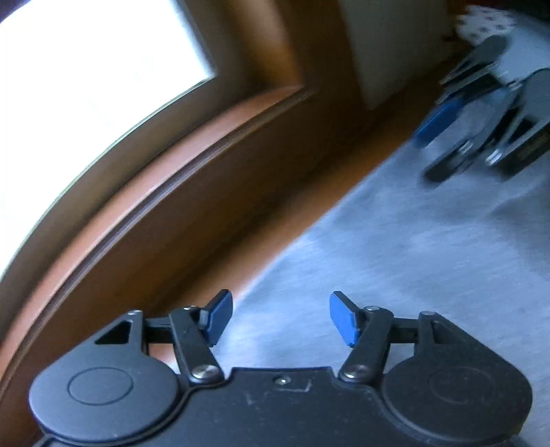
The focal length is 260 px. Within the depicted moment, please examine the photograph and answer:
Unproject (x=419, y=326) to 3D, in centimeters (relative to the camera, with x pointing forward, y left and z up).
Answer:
(8.1, -5.1, -3.2)

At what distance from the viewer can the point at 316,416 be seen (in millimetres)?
46

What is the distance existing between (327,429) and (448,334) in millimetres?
62

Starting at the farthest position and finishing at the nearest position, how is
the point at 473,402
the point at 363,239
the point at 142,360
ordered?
the point at 363,239
the point at 142,360
the point at 473,402

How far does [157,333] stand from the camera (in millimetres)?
90

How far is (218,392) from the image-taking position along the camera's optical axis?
0.174 ft

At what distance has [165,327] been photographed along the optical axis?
0.300 feet

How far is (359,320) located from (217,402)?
0.223 feet

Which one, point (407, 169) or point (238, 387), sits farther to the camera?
point (407, 169)

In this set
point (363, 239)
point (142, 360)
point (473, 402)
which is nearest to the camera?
point (473, 402)

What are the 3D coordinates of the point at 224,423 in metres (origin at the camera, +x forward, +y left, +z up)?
(0.044, 0.012, -0.039)

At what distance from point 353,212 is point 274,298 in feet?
0.408

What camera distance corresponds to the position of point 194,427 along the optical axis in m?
0.041

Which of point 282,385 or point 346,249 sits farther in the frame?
point 346,249

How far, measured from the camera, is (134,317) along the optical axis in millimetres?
85

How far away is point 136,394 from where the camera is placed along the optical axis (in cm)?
4.6

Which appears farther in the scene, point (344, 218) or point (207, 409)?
point (344, 218)

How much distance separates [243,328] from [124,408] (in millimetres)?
185

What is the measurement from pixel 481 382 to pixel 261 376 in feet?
0.196

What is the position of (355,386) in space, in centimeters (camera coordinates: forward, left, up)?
(5.5, -1.9, -3.7)

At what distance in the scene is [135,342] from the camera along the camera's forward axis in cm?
6.9

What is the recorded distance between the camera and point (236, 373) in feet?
0.199

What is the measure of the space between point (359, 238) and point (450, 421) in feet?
0.714
